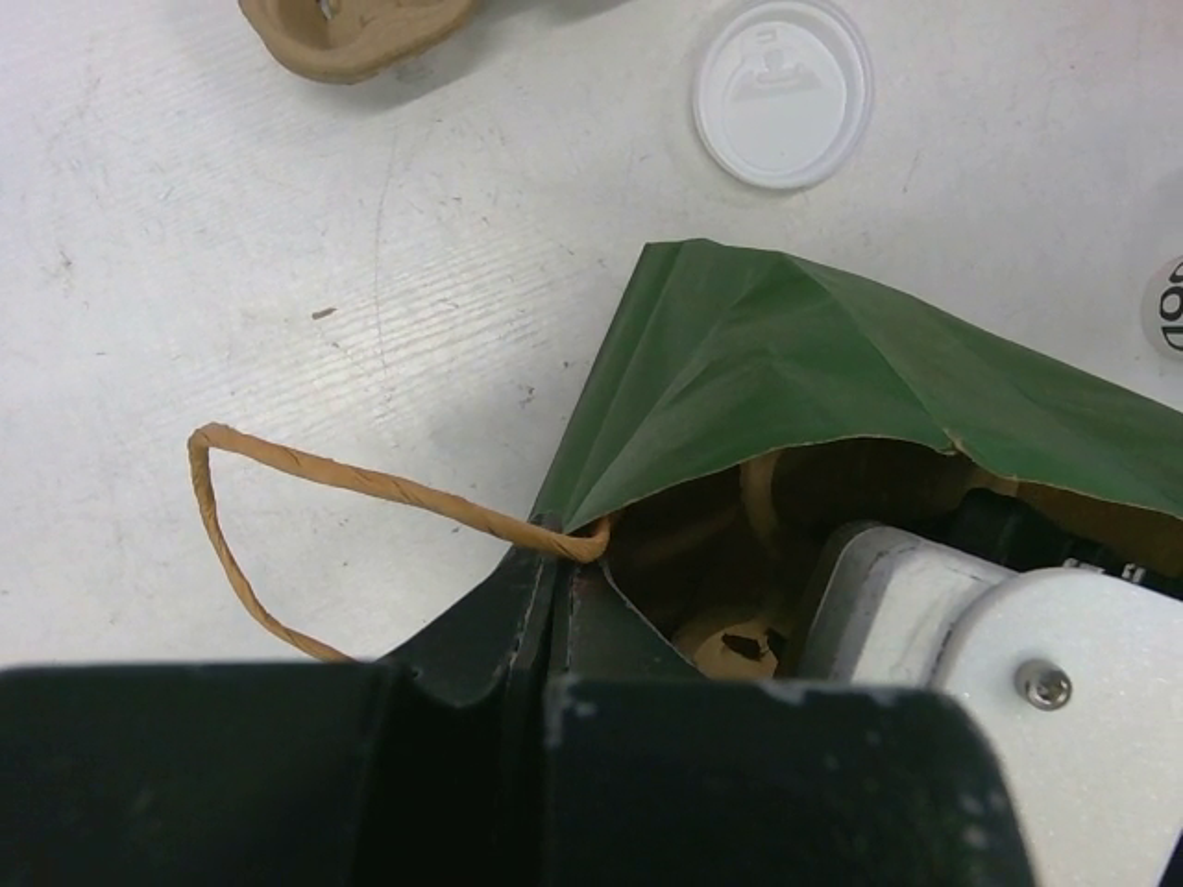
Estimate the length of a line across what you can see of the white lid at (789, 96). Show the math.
Physical size ≈ 9.6 cm
Opposite edges: (692, 96), (869, 96)
Apparent size = 869 - 692 = 177 px
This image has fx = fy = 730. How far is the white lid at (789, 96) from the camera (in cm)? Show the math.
Depth = focal length · physical size / apparent size = 730 · 9.6 / 177 = 39.6 cm
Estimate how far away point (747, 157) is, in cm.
38.0
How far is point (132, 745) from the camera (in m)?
0.03
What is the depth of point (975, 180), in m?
0.41
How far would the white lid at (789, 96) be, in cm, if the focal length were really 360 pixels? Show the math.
Depth = focal length · physical size / apparent size = 360 · 9.6 / 177 = 19.5 cm
